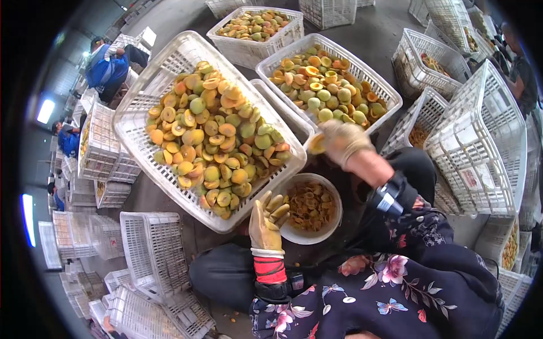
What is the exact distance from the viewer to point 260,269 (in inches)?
13.43

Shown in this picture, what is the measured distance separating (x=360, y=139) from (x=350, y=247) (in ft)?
0.921

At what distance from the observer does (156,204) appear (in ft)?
3.148

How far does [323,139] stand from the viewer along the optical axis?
1.166 ft

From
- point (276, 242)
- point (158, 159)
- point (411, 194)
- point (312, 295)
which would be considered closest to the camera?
point (411, 194)

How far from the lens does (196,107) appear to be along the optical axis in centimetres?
42.0

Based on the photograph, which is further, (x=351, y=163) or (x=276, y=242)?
(x=276, y=242)

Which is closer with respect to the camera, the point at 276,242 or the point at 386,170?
the point at 386,170

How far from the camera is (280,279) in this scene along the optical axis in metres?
0.339

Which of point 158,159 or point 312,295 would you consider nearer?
point 312,295

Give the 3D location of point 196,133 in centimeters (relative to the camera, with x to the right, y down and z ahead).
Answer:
(-27.3, -12.5, 45.8)

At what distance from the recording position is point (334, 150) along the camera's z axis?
0.333 meters

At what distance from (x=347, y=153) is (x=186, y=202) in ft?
1.437

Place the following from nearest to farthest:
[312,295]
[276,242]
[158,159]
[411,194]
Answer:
[411,194], [312,295], [276,242], [158,159]

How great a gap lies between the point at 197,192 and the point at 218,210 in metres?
0.088

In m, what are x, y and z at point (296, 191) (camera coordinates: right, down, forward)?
(0.039, 0.070, 0.747)

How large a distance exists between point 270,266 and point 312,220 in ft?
1.296

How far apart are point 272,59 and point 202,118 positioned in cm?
41.9

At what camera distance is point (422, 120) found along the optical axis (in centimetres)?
67.0

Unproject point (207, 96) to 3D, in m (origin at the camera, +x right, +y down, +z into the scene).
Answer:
(-0.238, -0.233, 0.436)

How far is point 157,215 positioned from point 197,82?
0.741 metres

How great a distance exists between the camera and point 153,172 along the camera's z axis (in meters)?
0.380

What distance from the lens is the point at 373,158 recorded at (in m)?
0.296
